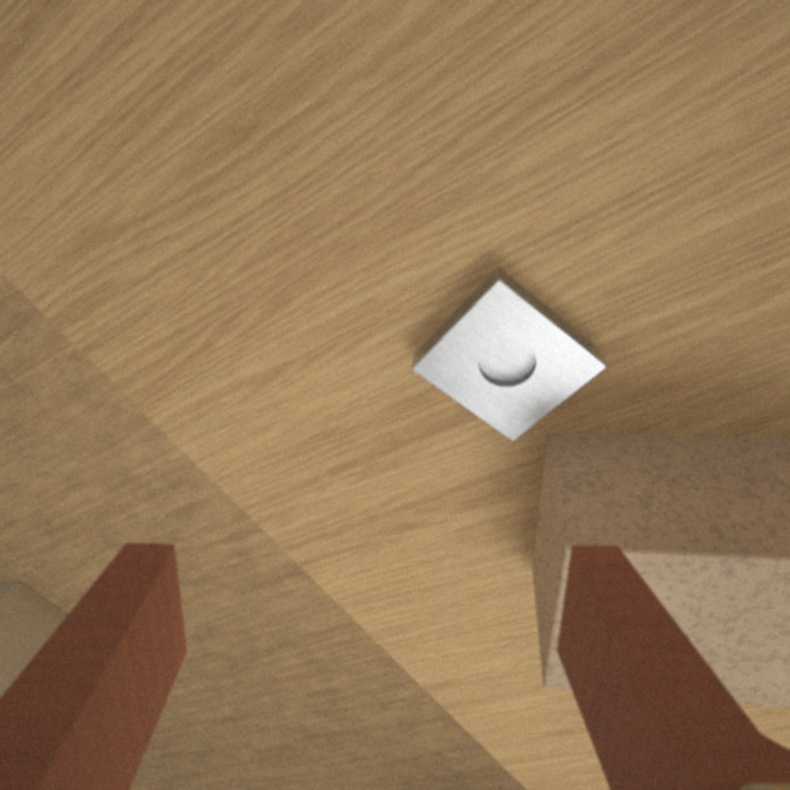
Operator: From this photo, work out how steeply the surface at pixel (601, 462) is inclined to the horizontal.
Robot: 90 deg.
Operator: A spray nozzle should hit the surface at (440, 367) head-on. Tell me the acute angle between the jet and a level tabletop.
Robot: 90 deg.
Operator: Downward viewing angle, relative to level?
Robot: 54 deg.
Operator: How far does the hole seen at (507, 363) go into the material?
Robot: 0.5 cm.
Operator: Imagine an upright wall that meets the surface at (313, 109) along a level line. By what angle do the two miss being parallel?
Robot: 90 deg.
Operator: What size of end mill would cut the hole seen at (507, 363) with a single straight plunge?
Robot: 2.4 cm.
